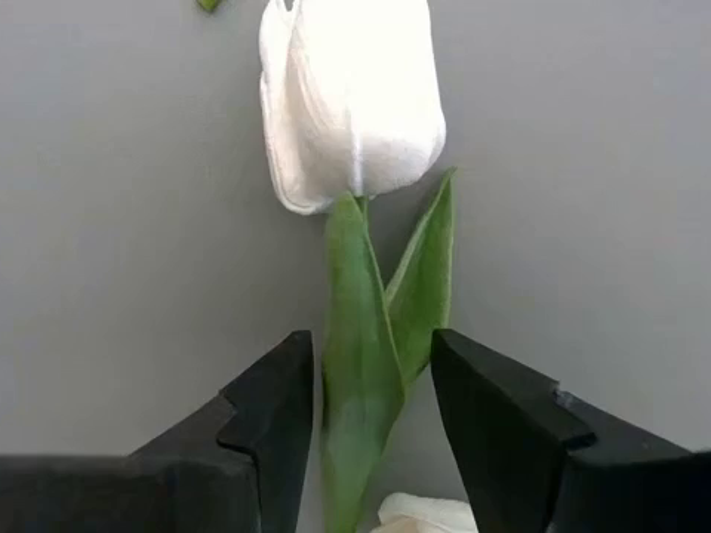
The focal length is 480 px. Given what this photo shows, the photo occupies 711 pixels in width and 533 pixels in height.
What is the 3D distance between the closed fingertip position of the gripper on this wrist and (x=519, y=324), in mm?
38

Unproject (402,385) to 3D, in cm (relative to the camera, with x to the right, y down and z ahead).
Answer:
(0.9, 2.4, 9.6)

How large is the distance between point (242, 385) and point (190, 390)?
44mm

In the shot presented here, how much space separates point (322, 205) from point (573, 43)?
64 mm

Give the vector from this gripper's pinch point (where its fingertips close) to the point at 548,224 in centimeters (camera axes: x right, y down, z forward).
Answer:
(4.1, -3.0, 0.4)

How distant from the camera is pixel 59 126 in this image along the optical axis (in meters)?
0.093

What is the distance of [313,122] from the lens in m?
0.081

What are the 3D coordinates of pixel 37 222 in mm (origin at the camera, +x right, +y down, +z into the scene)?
(-67, -9, 97)

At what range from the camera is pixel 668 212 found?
11.7 centimetres

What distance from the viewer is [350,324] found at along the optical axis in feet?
0.299

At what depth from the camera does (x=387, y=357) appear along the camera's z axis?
0.307 feet

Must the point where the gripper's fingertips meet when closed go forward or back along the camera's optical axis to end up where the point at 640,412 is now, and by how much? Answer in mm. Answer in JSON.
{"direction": "forward", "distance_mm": 20}

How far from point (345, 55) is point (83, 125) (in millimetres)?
55

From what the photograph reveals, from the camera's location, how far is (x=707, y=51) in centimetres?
10.8

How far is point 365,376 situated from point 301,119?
49 millimetres

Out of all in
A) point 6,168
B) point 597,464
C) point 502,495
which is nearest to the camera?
point 597,464

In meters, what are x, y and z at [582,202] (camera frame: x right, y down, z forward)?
(0.052, -0.015, 0.113)

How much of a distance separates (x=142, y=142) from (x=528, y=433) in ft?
0.288

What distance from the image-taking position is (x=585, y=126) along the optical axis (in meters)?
0.109

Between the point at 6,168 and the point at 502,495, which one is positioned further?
the point at 6,168

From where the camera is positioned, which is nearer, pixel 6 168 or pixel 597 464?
pixel 597 464

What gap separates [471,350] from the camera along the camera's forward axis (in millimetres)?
92

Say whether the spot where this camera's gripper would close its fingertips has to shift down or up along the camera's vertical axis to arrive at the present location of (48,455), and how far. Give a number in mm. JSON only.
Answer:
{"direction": "down", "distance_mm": 26}

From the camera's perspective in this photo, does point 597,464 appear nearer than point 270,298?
Yes

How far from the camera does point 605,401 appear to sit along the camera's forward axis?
12.8 cm

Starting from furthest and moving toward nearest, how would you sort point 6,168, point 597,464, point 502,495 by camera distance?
1. point 6,168
2. point 502,495
3. point 597,464

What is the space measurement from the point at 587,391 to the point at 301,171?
0.307ft
